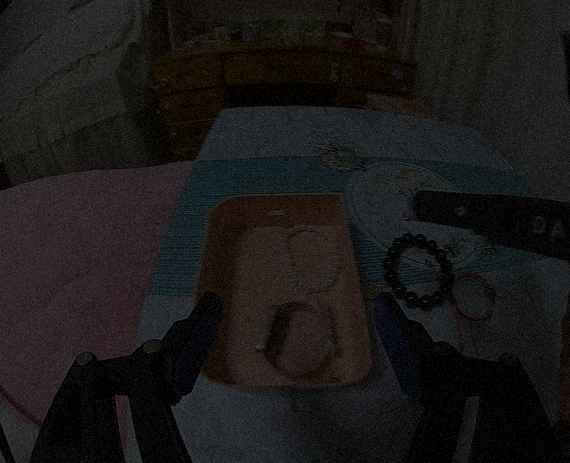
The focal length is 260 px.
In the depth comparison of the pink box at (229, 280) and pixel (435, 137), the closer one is the pink box at (229, 280).
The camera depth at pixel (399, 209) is 30.4cm.
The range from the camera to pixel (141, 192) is 52.2cm.
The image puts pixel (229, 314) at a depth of 21.7cm.
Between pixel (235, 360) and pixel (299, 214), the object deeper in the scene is pixel (299, 214).
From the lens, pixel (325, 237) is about 26.8cm away.
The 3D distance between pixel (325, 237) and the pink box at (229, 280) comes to 10.8cm.
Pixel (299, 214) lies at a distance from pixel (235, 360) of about 15.7cm.
